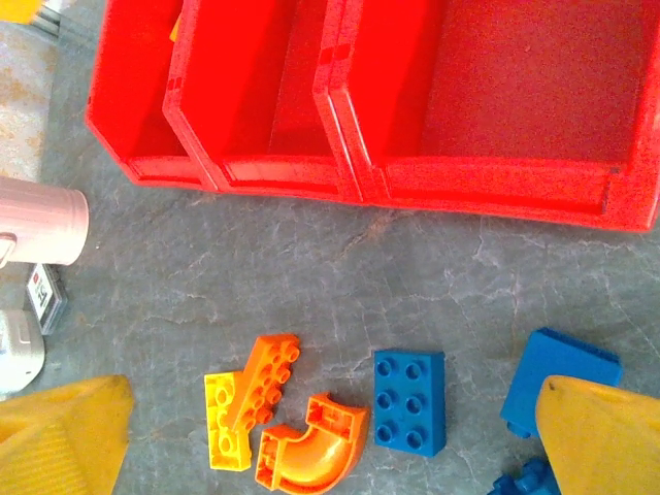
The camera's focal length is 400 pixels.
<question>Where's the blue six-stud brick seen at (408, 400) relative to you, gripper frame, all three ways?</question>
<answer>right by 3.6 cm, then down by 8.3 cm, then forward by 7.5 cm</answer>
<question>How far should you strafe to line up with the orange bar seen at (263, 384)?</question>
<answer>left by 4.5 cm</answer>
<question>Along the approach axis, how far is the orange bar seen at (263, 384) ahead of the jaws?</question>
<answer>11.9 cm</answer>
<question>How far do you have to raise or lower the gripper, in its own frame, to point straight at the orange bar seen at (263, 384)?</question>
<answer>down by 11.6 cm</answer>
